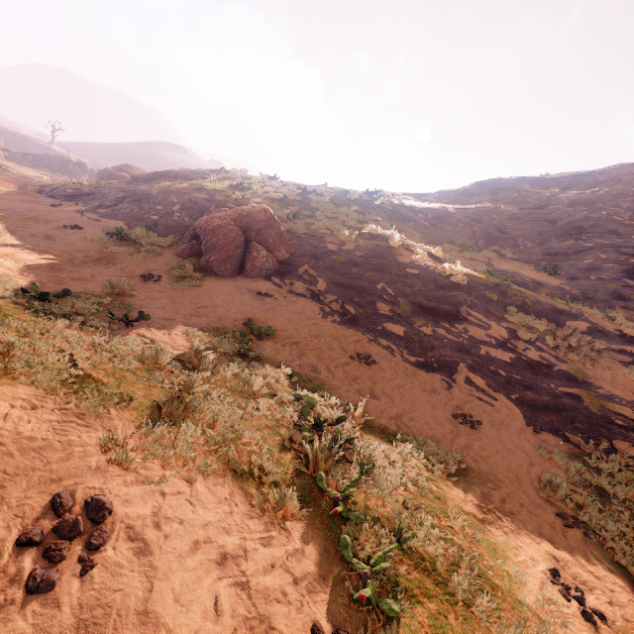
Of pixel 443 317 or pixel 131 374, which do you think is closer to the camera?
pixel 131 374

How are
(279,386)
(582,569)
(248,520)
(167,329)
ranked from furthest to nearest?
(167,329) > (279,386) > (582,569) > (248,520)

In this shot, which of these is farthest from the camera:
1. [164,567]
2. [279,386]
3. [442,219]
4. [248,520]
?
[442,219]

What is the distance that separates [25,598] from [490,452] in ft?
21.9

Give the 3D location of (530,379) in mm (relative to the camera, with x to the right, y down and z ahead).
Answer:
(5740, 1691, 8523)

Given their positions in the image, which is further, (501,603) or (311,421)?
(311,421)

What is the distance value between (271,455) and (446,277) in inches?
407

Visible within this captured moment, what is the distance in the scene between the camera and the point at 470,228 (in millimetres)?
23000

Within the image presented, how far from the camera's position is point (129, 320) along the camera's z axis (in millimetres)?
6238

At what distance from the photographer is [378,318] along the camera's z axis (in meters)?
10.3

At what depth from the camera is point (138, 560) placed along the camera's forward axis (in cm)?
233

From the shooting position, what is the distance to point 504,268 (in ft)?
51.2

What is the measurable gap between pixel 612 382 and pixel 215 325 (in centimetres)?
1082

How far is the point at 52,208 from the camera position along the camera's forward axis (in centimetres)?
1543

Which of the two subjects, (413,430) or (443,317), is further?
(443,317)

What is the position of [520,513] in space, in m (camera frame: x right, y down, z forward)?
(3.00, 2.90, 4.67)

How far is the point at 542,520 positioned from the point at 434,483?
1677 millimetres

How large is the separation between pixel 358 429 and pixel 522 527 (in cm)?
258

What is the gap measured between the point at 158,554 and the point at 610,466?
27.4ft

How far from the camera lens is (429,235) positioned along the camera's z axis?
21.7m

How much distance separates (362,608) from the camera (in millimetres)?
2576

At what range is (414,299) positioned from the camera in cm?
1127

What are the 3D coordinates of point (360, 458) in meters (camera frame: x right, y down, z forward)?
(0.63, 2.05, 4.60)
